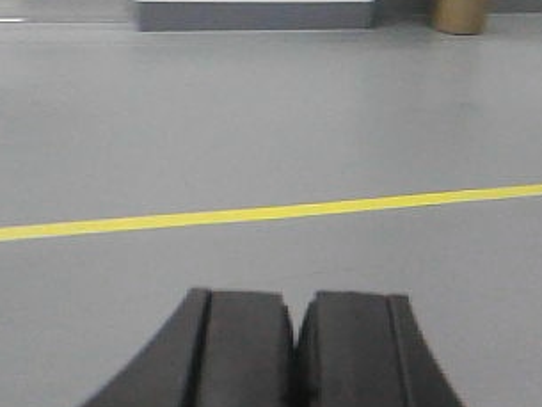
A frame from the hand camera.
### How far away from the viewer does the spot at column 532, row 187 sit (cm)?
238.8 cm

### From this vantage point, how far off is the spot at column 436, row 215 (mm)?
2173 mm

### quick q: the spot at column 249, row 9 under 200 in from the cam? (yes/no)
yes

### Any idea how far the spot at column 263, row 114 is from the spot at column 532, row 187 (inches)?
32.3 in

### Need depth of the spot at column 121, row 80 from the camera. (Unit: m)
2.871 m

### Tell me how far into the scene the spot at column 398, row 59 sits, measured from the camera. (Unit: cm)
341.3 cm

